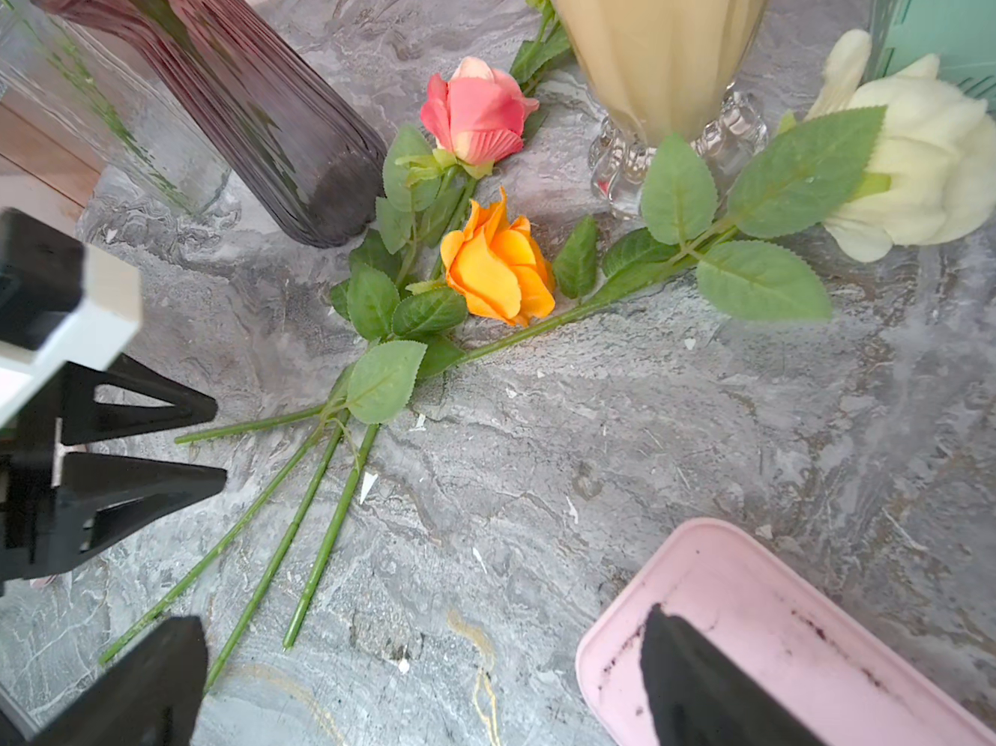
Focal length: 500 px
(1) The purple vase at 243,106, relative to the gripper: left side or right side?
Solution: Left
(2) To center the gripper's aim on the pink box at 826,652, which vertical direction in the camera picture?
Solution: Down
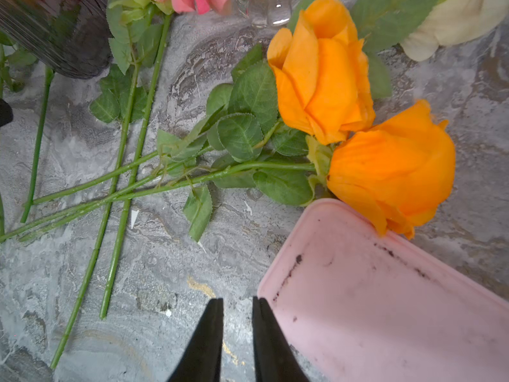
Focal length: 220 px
(3) The pink tray at 411,313, relative to the gripper: left side or right side?
Solution: Right
(4) To center the gripper's aim on the pink tray at 411,313, which vertical direction in the camera picture?
Solution: Down
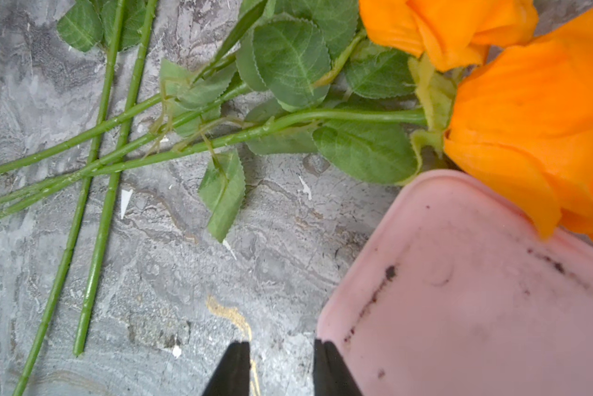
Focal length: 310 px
(5) The pink tray at 532,340, relative to the gripper: left side or right side?
Solution: Right
